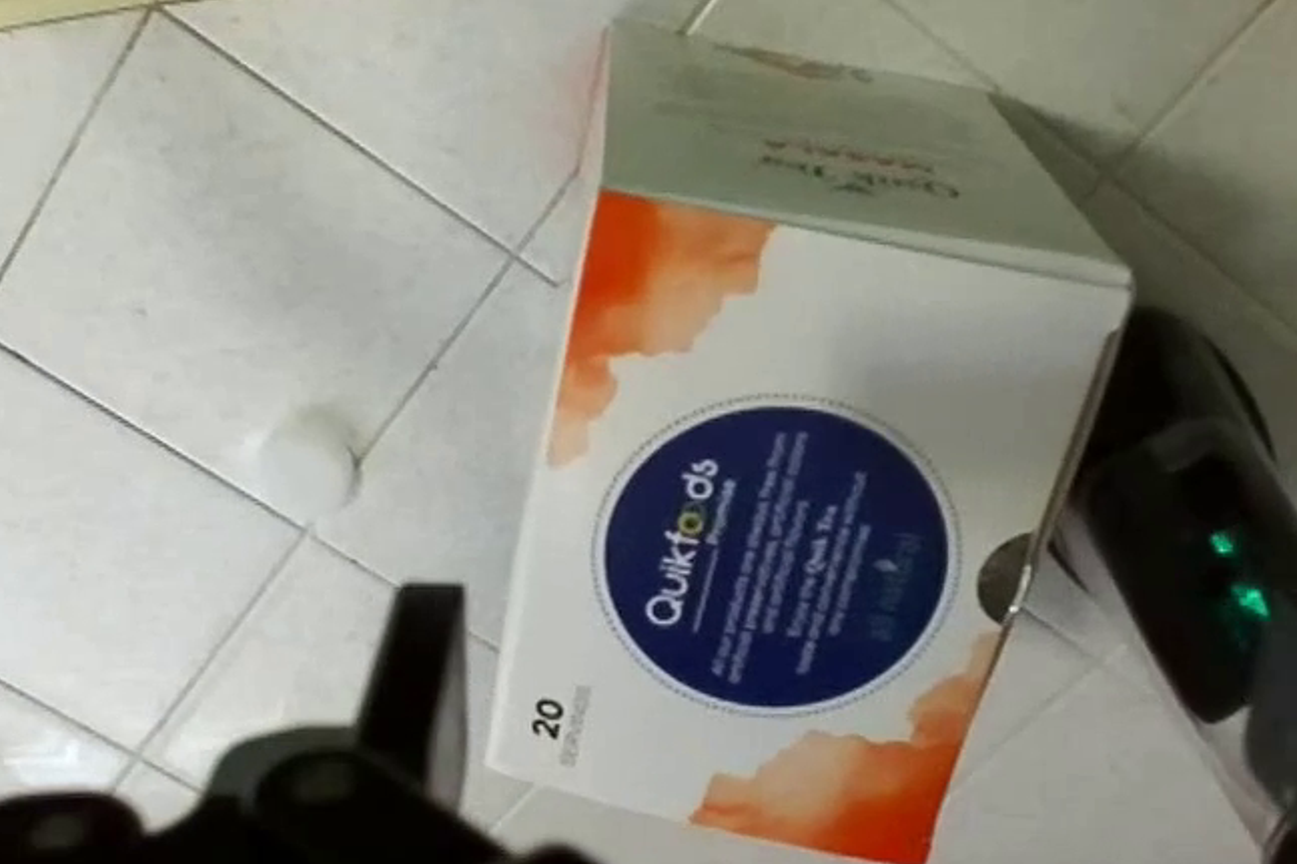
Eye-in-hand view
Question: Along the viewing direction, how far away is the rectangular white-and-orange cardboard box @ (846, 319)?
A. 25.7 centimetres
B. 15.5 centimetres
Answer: A.

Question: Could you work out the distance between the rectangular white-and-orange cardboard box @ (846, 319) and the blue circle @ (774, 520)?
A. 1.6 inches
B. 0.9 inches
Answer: A.

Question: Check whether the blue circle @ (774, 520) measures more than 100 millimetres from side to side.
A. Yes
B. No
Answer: B.

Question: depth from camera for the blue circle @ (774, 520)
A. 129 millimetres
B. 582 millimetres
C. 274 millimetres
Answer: C.

